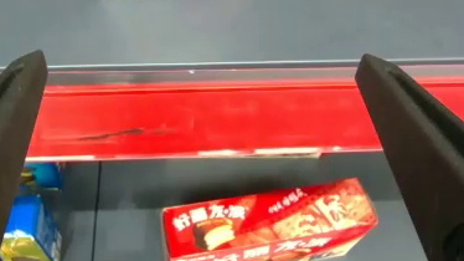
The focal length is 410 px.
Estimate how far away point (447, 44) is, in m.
0.22
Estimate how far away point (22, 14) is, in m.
0.23
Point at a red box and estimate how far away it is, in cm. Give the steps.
Position in the image: (269, 228)
Opposite edges: (168, 247), (375, 214)
Size in the image = sqrt((375 - 168)^2 + (247 - 214)^2) = 210 px
Actual size ≈ 24.5 cm
Depth = focal length * actual size / size in the image = 410 * 24.5 / 210 = 47.8 cm
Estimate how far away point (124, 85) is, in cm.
20.5
